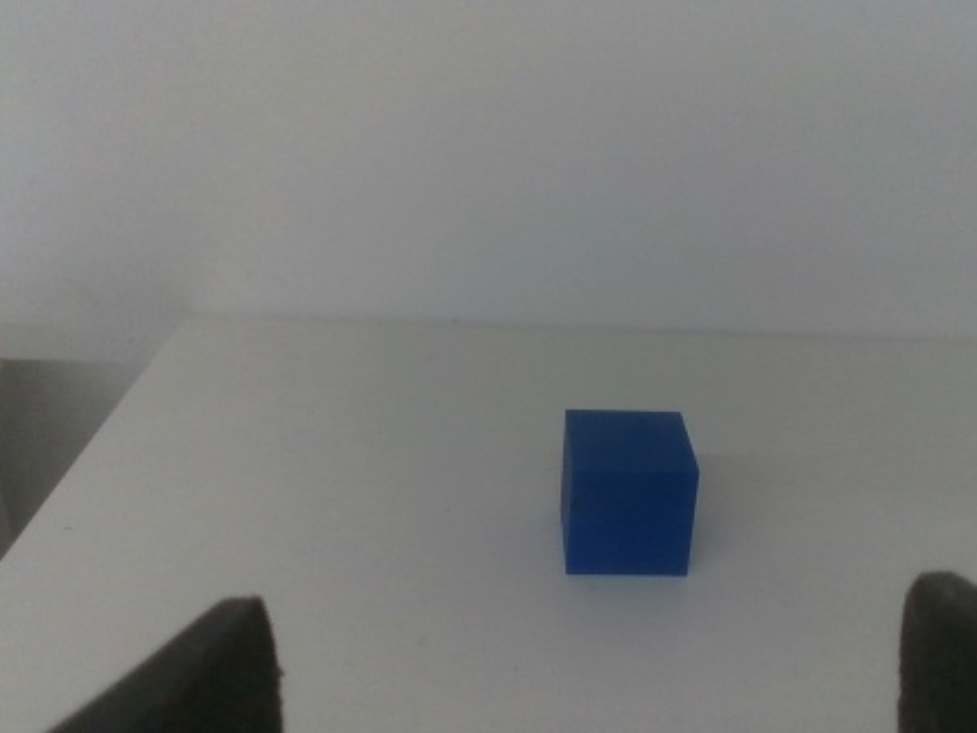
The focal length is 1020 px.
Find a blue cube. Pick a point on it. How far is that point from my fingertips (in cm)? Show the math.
Where the fingertips would meet: pixel (599, 664), depth ≈ 11.9 cm
Blue cube: pixel (627, 480), depth ≈ 38.8 cm
Forward = object depth - fingertip depth = 38.8 - 11.9 = 26.9 cm
Right of the fingertips ≈ 2.0 cm
Down from the fingertips ≈ 0.0 cm
Total distance = √(forward² + right² + down²) = √(26.9² + 2.0² + 0.0²) = 27.0 cm
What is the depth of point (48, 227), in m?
0.60
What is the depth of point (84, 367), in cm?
63.7
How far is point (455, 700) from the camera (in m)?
0.35
